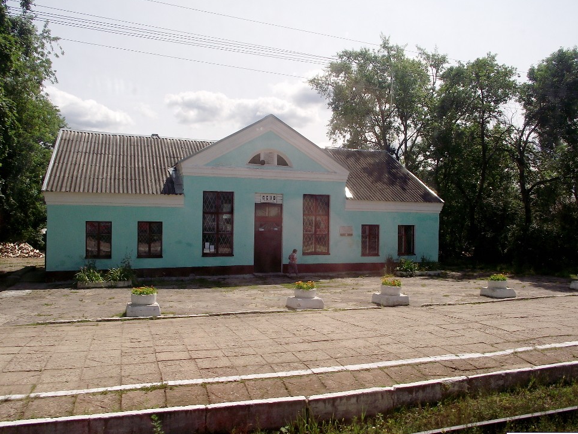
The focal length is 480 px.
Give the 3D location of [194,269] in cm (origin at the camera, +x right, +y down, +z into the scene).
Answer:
(-366, 201, 1837)

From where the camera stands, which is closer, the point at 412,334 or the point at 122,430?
the point at 122,430

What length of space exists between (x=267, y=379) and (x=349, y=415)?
109 centimetres

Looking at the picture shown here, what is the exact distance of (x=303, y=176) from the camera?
782 inches

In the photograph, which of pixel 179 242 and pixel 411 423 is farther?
pixel 179 242

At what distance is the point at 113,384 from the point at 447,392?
163 inches

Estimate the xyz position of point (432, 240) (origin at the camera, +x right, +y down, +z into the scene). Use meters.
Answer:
(6.93, 1.15, 22.83)

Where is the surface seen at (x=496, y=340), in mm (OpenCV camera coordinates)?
(3545, 2118, 8076)

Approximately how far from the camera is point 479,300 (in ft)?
43.0

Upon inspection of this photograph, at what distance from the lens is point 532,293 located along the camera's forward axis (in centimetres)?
1503

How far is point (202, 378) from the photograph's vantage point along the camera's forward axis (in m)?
5.91

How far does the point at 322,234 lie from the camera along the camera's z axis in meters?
20.5

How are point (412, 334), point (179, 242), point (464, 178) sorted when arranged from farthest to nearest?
1. point (464, 178)
2. point (179, 242)
3. point (412, 334)

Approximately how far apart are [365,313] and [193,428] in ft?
21.1

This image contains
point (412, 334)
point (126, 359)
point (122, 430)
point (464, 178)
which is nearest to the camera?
point (122, 430)

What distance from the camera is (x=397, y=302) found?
39.6 ft

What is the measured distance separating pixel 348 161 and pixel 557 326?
1570cm

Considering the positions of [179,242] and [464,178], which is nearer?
[179,242]

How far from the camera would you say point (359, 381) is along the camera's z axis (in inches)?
237

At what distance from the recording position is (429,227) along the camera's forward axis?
894 inches

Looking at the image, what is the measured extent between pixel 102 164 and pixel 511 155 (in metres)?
20.9

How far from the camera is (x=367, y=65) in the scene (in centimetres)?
3436

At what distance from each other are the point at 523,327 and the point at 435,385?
4.18 m
